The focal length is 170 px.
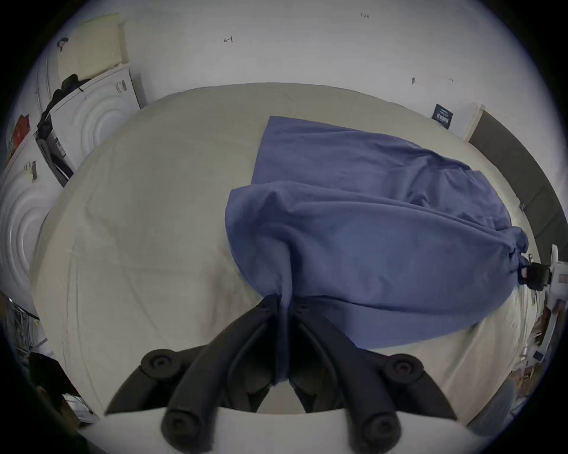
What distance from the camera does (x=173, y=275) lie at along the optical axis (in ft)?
0.397

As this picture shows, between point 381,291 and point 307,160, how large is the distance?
162mm

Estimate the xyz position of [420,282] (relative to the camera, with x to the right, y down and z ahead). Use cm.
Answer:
(13.1, 5.3, 12.1)

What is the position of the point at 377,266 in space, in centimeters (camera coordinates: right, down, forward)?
(8.0, 3.3, 12.7)

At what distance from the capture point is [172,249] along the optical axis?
133 millimetres

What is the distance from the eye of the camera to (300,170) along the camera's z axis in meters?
0.182

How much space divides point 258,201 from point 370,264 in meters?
0.110

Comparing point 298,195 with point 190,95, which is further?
point 190,95

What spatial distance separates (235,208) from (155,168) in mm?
183

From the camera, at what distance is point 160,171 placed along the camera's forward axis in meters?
0.194

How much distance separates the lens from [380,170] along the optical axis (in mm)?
189

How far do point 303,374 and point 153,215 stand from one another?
0.203 metres

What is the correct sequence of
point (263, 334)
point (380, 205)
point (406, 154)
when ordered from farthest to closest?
point (406, 154)
point (380, 205)
point (263, 334)

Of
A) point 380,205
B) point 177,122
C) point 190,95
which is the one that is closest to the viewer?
point 380,205

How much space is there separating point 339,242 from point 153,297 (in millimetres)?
169

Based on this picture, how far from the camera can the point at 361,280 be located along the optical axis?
0.123 metres

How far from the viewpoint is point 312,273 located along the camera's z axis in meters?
0.123

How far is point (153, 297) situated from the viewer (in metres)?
0.109

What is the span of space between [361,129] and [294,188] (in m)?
0.255

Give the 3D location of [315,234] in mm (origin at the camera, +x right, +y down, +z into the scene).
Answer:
(26, 6, 137)

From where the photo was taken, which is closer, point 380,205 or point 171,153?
point 380,205

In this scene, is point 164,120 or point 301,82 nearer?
point 164,120

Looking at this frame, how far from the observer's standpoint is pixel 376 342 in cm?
10.2
